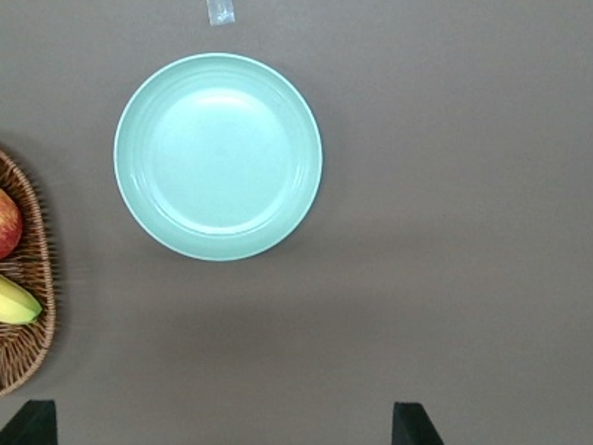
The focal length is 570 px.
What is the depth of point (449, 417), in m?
0.61
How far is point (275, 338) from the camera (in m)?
0.59
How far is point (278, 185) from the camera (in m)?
0.56
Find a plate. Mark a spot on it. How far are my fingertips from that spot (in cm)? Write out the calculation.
Where the fingertips would meet: pixel (227, 414), depth ≈ 16.4 cm
Plate: pixel (217, 137), depth ≈ 55.8 cm
Ahead = object depth − fingertip depth = 55.8 − 16.4 = 39.4 cm
Right of the fingertips ≈ -3.4 cm
Down from the fingertips ≈ -12.2 cm
Total distance = √(ahead² + right² + down²) = √(39.4² + (-3.4)² + (-12.2)²) = 41.4 cm
